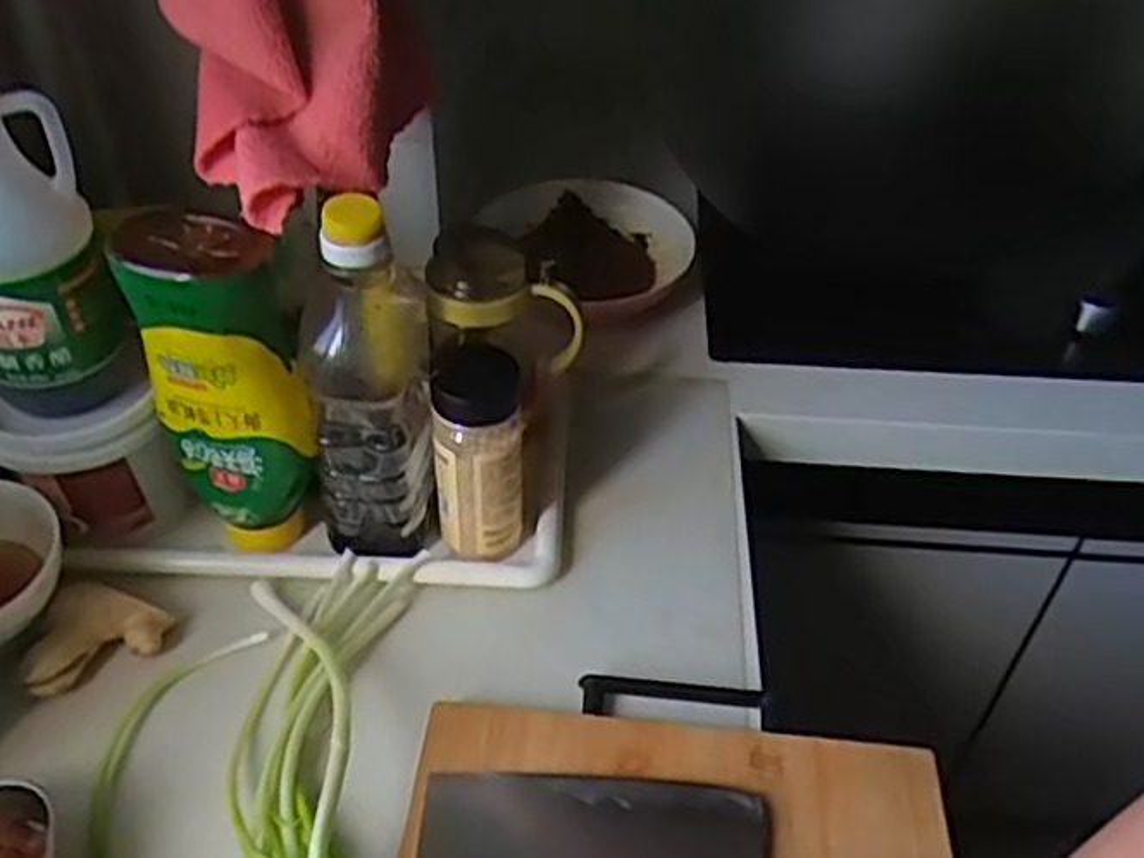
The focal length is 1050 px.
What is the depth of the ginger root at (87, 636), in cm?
65.5
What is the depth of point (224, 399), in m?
0.63
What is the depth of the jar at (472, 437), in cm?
69.1
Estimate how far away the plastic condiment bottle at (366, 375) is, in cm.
66.1
